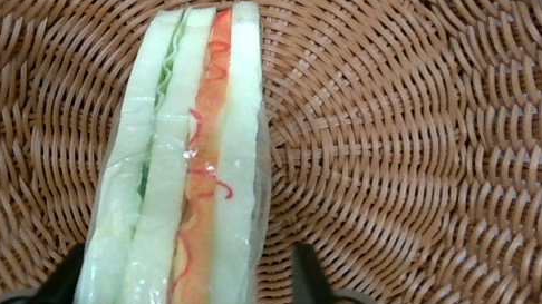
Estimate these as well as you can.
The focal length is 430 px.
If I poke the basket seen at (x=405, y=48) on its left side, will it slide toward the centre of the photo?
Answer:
no
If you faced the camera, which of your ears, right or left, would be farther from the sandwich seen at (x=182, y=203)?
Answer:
left
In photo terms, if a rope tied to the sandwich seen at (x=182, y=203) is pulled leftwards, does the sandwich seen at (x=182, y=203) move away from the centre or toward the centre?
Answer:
away from the centre
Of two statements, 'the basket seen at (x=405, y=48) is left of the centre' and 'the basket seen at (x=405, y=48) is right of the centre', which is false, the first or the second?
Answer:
the first
